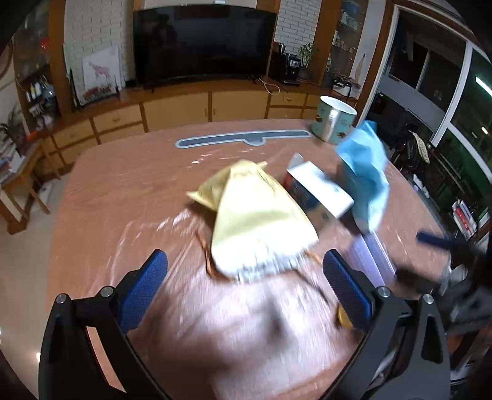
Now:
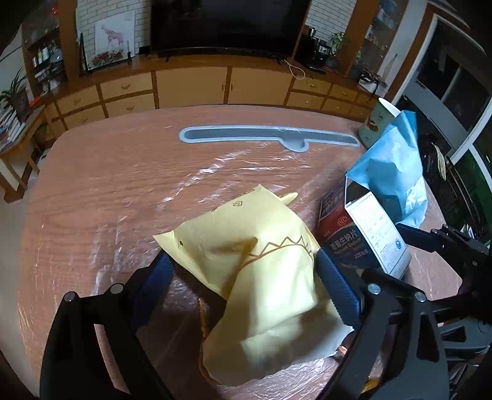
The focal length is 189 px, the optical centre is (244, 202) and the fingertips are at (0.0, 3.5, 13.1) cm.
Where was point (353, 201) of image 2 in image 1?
[294, 166]
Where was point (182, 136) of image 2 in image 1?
[177, 145]
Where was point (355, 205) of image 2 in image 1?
[296, 168]
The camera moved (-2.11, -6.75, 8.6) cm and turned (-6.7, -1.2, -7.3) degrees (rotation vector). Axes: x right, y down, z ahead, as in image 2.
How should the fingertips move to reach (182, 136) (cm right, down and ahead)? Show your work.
In image 1: (177, 145)
Lens distortion: too large to triangulate
Estimated depth ≈ 19.1 cm
Right of the camera ≈ -6.8 cm
Down from the camera ≈ -7.2 cm
From the fingertips = (right, down, depth) - fingertips = (-6.8, -7.2, 19.1) - (0.0, 3.5, 13.1) = (-6.8, -10.7, 6.0) cm
Between the fingers? no
